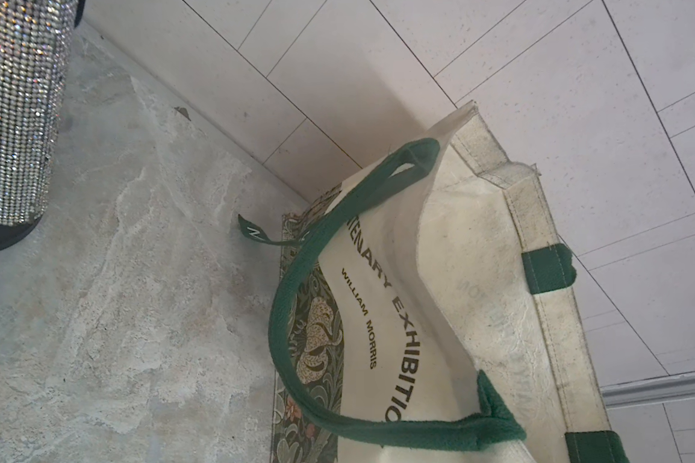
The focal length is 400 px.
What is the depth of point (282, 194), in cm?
47.2
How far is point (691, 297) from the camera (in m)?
0.579
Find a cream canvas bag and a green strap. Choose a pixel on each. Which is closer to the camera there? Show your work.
Cream canvas bag: pixel (439, 400), depth: about 22.7 cm
Green strap: pixel (596, 453), depth: about 32.7 cm
Depths: 22.7 < 32.7
Closer: cream canvas bag
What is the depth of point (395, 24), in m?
0.382
